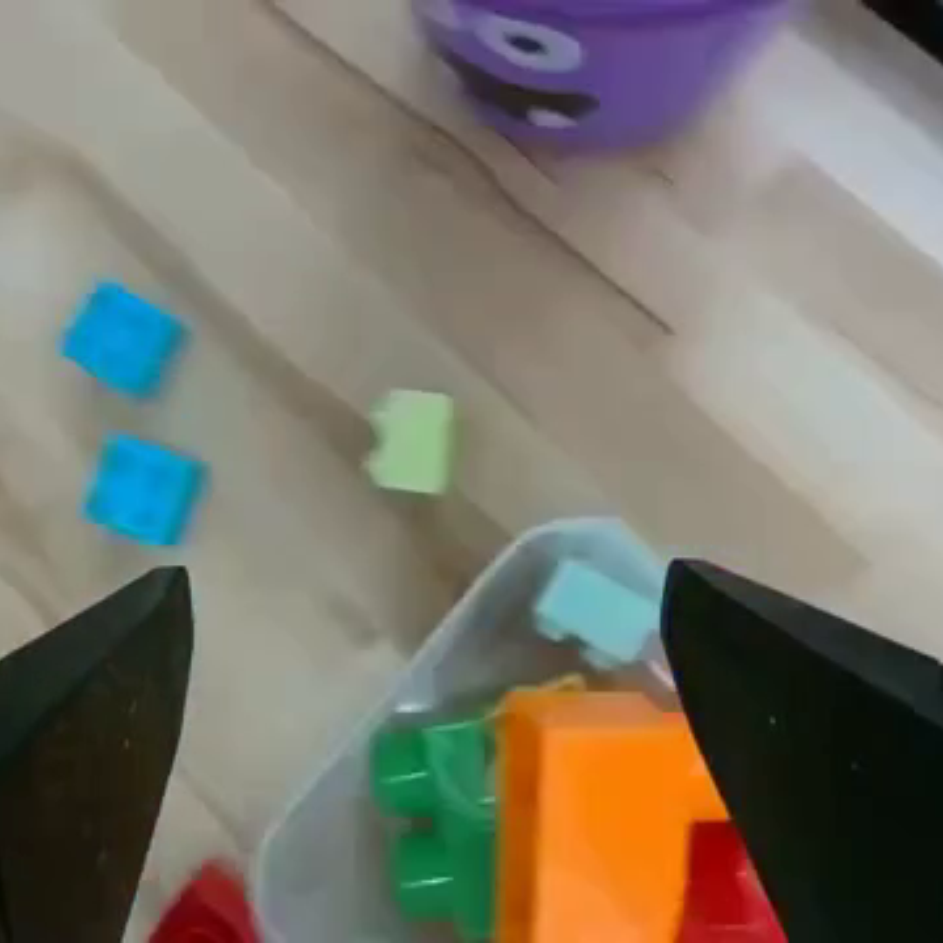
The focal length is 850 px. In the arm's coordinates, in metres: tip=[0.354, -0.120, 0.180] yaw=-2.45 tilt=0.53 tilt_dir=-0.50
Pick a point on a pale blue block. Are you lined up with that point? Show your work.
Pale blue block: at (588, 611)
Where the gripper would land: (514, 596)
Offset right in the picture ≈ 0.023 m
Offset up in the picture ≈ -0.004 m
Picture right, in the arm's axes = (cos(yaw), sin(yaw)) = (cos(-2.45), sin(-2.45)) = (-0.770, -0.638)
Picture up, in the arm's axes = (-sin(yaw), cos(yaw)) = (0.638, -0.770)
Move = offset right × picture right + offset up × picture up = 0.023 × (-0.770, -0.638) + (-0.004) × (0.638, -0.770) = (-0.020, -0.012) m
Target = tip + move = (0.354, -0.120) + (-0.020, -0.012) = (0.334, -0.132) m
Distance to move = √((-0.020)² + (-0.012)²) = 0.023 m
Lined up (within 0.02 m)? 0.023 ≥ 0.02, so no
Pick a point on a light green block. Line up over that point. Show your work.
Light green block: at (407, 467)
Where the gripper would land: (514, 596)
Offset right in the picture ≈ -0.031 m
Offset up in the picture ≈ 0.041 m
Picture right, in the arm's axes = (cos(yaw), sin(yaw)) = (cos(-2.45), sin(-2.45)) = (-0.770, -0.638)
Picture up, in the arm's axes = (-sin(yaw), cos(yaw)) = (0.638, -0.770)
Move = offset right × picture right + offset up × picture up = -0.031 × (-0.770, -0.638) + 0.041 × (0.638, -0.770) = (0.050, -0.012) m
Target = tip + move = (0.354, -0.120) + (0.050, -0.012) = (0.404, -0.132) m
Distance to move = √(0.050² + (-0.012)²) = 0.051 m
Lined up before the move (within 0.02 m)? 0.051 ≥ 0.02, so no
